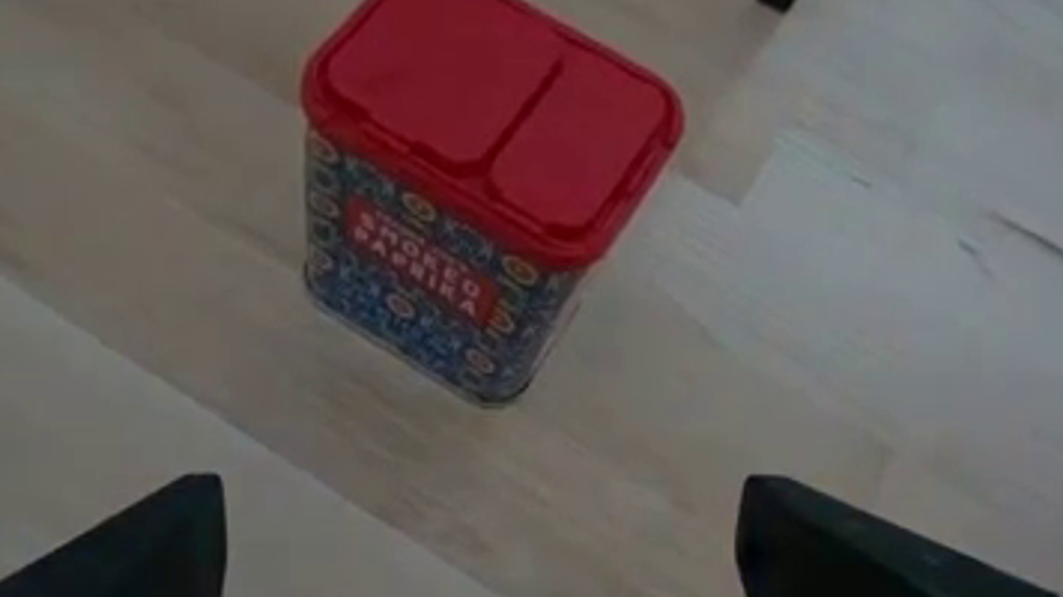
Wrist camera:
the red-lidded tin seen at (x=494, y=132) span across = 6.5 cm
